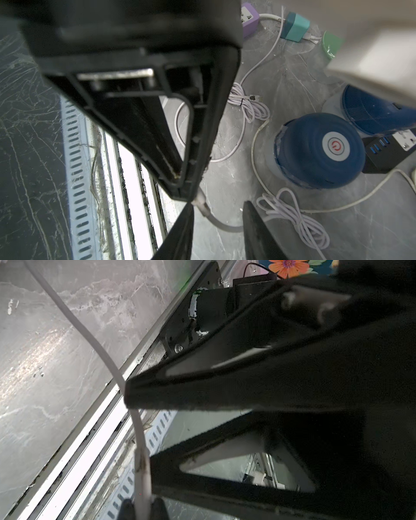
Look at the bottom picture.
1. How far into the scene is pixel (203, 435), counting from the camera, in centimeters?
~11.7 cm
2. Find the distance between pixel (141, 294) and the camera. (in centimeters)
~30.6 cm
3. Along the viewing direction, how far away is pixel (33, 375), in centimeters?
~19.7 cm
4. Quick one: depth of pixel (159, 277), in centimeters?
~33.4 cm
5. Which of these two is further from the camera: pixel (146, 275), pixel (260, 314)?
Pixel (146, 275)
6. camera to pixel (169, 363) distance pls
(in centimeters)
~8.6 cm
